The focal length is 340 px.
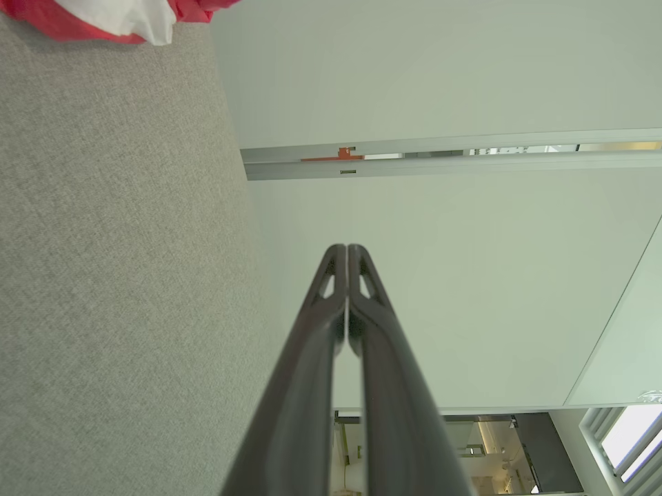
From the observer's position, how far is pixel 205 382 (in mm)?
278

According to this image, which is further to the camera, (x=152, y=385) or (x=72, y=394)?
(x=152, y=385)

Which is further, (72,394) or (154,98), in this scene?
(154,98)

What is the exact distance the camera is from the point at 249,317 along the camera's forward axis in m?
0.382

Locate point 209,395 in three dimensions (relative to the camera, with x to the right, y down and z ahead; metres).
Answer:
(-0.101, 0.123, 0.283)

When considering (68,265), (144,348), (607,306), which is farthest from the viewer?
(607,306)

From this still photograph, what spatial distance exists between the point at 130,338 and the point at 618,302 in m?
1.105

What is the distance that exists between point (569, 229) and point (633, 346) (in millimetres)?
497

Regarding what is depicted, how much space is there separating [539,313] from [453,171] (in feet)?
1.661

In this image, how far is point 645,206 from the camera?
713mm

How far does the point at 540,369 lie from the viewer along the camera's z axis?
3.411 feet

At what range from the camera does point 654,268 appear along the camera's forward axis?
31.20 inches

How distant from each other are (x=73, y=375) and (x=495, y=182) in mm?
762

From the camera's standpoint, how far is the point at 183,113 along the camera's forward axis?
0.250 metres

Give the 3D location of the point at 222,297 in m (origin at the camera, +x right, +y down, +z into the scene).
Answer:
(-0.100, 0.046, 0.313)

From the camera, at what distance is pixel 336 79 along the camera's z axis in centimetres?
62.5

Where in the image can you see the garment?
[102, 17]

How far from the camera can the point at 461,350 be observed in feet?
3.356
